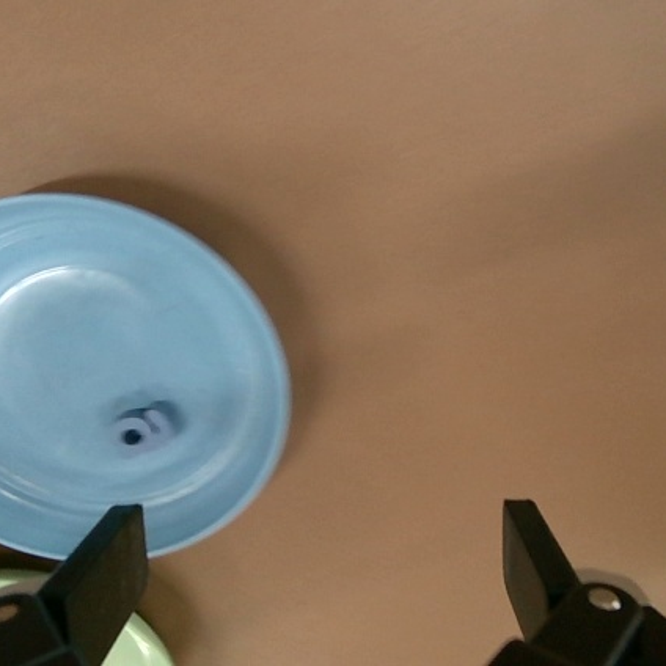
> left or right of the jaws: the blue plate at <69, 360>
Left.
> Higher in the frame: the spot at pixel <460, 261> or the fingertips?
The spot at pixel <460, 261>.
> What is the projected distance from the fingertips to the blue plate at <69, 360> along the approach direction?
14.4 centimetres.
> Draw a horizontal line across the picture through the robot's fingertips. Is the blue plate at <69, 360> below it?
No.
